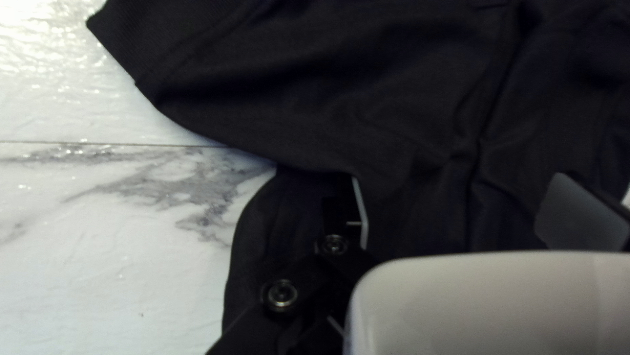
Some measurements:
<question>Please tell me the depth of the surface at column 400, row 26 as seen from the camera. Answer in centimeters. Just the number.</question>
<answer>17.2</answer>
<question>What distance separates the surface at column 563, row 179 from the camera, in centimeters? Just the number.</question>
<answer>13.4</answer>
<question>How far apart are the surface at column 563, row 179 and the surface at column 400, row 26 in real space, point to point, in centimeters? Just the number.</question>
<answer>10.0</answer>
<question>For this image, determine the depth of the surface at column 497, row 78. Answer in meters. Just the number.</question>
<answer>0.196</answer>
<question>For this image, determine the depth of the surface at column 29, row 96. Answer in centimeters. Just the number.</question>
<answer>14.8</answer>
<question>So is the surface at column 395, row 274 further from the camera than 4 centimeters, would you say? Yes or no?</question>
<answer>yes</answer>
